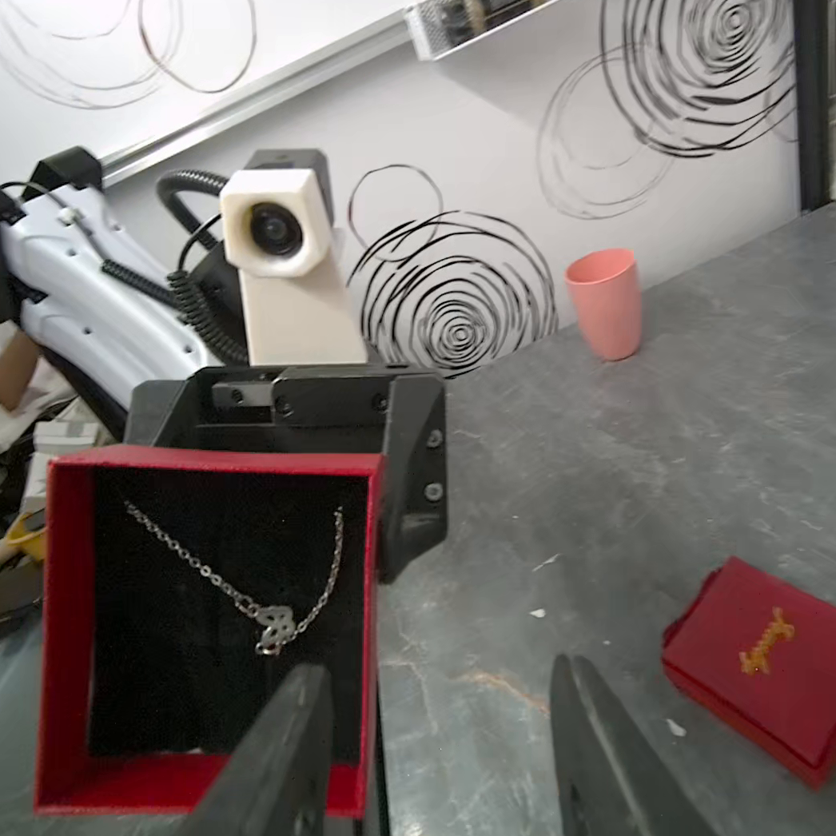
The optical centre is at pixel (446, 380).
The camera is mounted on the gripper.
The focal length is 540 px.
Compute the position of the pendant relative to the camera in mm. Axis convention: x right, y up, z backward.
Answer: (-44, -60, -145)
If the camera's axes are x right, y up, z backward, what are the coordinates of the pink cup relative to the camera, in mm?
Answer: (196, 42, -608)
